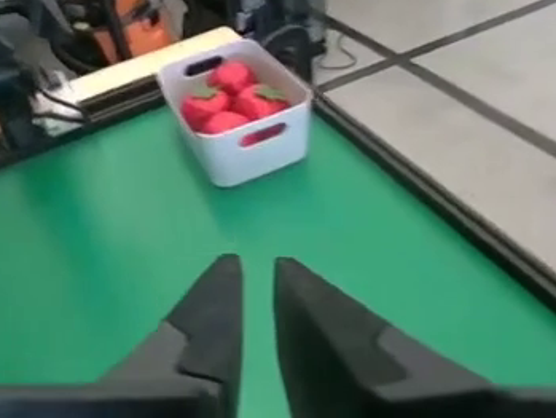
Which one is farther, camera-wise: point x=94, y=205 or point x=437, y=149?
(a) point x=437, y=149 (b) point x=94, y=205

a

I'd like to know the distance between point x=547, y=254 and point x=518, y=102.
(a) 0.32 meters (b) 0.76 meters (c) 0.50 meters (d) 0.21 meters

b

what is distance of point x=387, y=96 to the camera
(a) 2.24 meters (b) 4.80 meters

a

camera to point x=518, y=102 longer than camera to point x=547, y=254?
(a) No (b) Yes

b

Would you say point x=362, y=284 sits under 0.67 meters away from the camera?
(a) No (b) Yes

b

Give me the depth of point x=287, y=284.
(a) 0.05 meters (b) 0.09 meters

b

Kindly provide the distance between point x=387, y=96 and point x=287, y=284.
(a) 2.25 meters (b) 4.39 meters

a

